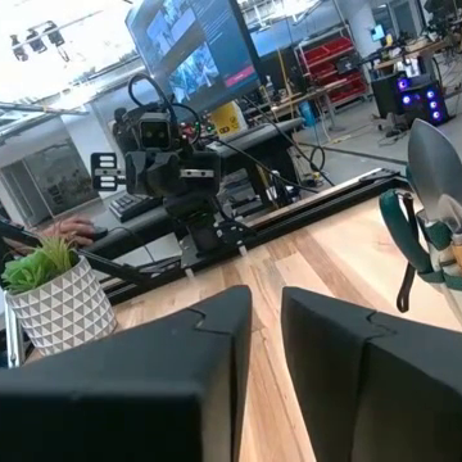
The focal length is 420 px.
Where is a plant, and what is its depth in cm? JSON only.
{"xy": [35, 270], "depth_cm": 63.1}
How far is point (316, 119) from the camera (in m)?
5.742
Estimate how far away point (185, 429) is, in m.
0.039
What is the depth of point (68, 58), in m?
4.649
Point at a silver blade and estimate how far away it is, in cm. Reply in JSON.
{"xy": [442, 185], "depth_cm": 26.3}
